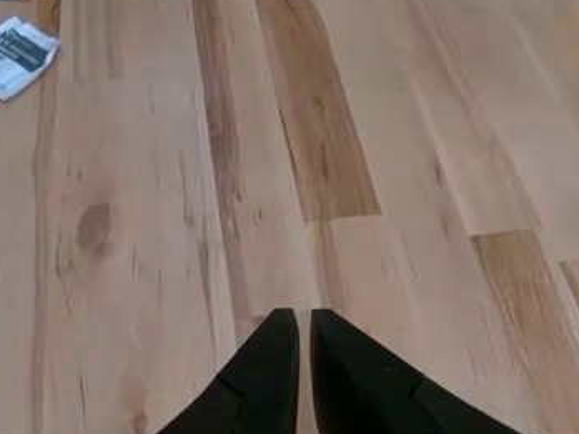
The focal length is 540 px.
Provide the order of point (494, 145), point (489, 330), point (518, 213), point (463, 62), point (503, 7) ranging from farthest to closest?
point (503, 7) > point (463, 62) > point (494, 145) > point (518, 213) > point (489, 330)

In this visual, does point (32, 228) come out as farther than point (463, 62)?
No

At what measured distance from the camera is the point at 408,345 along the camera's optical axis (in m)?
0.259

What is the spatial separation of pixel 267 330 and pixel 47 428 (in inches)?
6.93

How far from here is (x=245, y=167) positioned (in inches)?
11.97

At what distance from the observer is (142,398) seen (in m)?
0.232

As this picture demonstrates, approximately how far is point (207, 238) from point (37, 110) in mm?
132

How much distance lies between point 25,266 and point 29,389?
0.203 ft

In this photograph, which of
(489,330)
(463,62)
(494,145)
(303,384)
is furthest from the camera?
(463,62)

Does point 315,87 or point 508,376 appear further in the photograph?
point 315,87

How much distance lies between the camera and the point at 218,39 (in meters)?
0.355

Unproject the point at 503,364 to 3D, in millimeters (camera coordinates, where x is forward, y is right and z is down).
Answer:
(259, 101, 71)

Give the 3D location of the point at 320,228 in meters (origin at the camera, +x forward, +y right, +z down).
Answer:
(0.288, 0.016, 0.006)

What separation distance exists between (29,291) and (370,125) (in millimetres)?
212

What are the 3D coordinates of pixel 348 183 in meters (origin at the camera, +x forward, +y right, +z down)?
(0.305, 0.033, -0.018)

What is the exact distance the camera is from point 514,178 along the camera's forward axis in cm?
32.0

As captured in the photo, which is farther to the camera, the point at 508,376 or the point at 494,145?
the point at 494,145

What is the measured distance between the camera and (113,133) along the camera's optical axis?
306mm

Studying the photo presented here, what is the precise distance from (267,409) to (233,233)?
0.218 metres

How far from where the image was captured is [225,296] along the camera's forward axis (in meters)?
0.262

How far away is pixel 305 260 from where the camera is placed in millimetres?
277

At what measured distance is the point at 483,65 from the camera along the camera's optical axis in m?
0.367

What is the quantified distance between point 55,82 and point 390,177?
208mm
